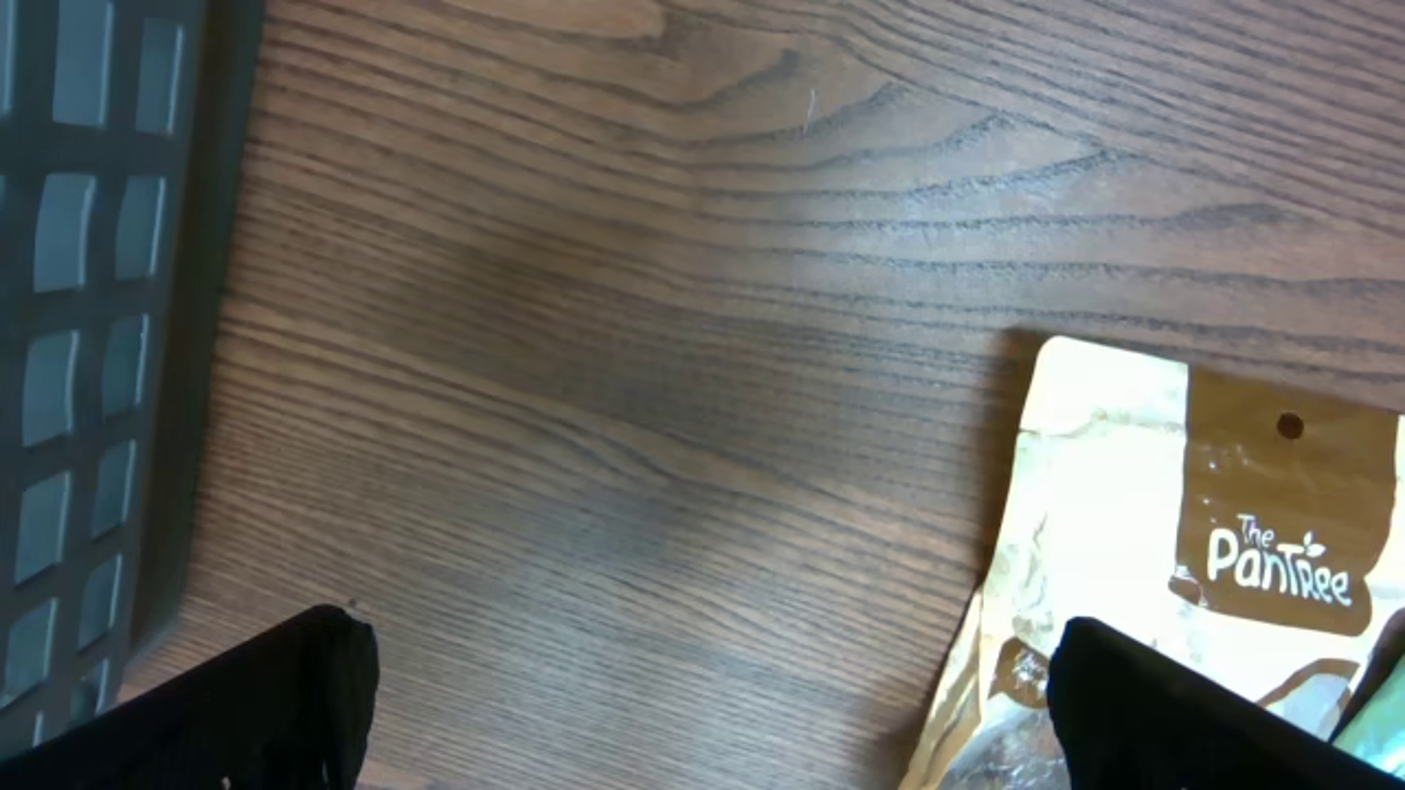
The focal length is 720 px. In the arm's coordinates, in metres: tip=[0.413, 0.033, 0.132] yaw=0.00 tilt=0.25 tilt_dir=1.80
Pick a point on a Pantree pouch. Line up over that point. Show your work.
Pantree pouch: at (1197, 527)
Going straight down, the gripper lands at: (728, 409)
Error right in the picture ≈ 0.130 m
Error up in the picture ≈ -0.022 m
Picture right, in the arm's axes = (cos(yaw), sin(yaw)) = (cos(0.00), sin(0.00)) = (1.000, 0.000)
Picture up, in the arm's axes = (-sin(yaw), cos(yaw)) = (0.000, 1.000)
Move = error right × picture right + error up × picture up = 0.130 × (1.000, 0.000) + (-0.022) × (0.000, 1.000) = (0.130, -0.022) m
Goal = tip + move = (0.413, 0.033) + (0.130, -0.022) = (0.543, 0.011) m
Length of the move = √(0.130² + (-0.022)²) = 0.132 m
Lined up to begin with (within 0.02 m)? 0.132 ≥ 0.02, so no
